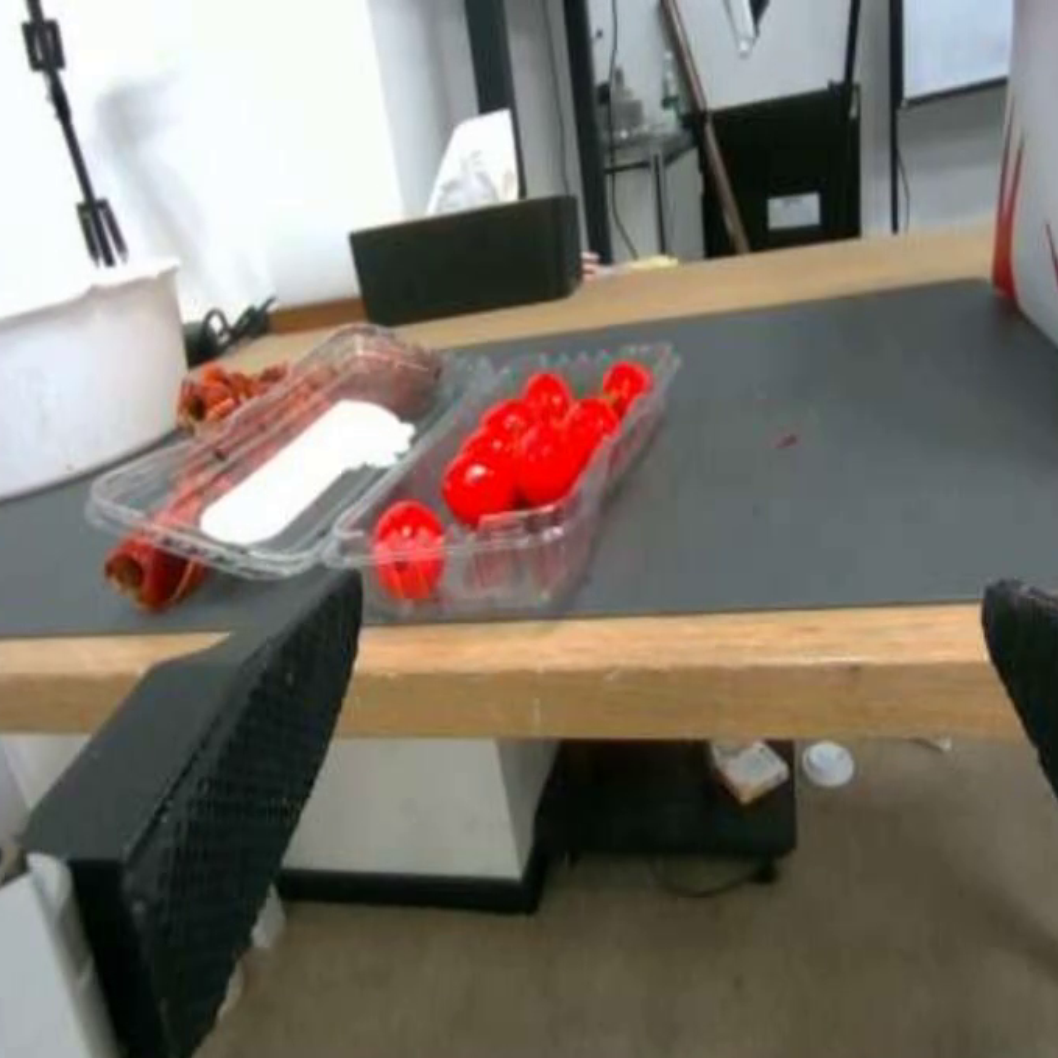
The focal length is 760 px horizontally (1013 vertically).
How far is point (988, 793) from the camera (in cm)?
127.5
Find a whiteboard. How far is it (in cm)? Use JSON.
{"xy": [938, 67], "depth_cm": 225.3}
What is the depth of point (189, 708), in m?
0.085
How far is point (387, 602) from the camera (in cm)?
28.2
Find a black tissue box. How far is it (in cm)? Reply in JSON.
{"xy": [507, 254], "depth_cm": 77.7}
